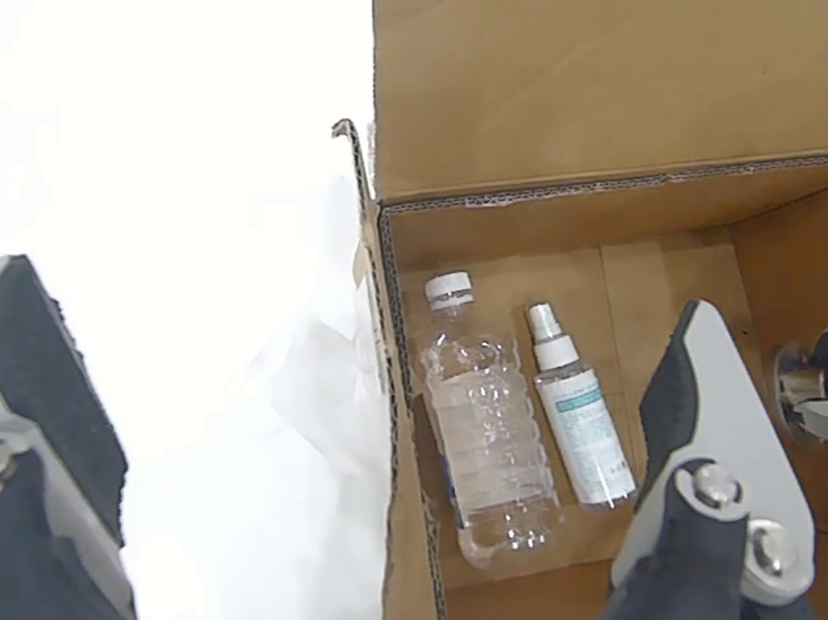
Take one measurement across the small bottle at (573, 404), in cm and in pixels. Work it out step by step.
Actual span ≈ 13.9 cm
Endpoints: (536, 305), (612, 506)
Span in the image = sqrt((612 - 536)^2 + (506 - 305)^2) = 215 px
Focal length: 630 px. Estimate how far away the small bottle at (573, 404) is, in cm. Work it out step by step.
Distance from the camera = focal length * actual span / span in the image = 630 * 13.9 / 215 = 40.7 cm
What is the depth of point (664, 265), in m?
0.47
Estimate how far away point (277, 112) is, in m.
0.47
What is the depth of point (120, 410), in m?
0.42
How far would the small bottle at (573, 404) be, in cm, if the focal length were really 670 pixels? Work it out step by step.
Distance from the camera = focal length * actual span / span in the image = 670 * 13.9 / 215 = 43.3 cm
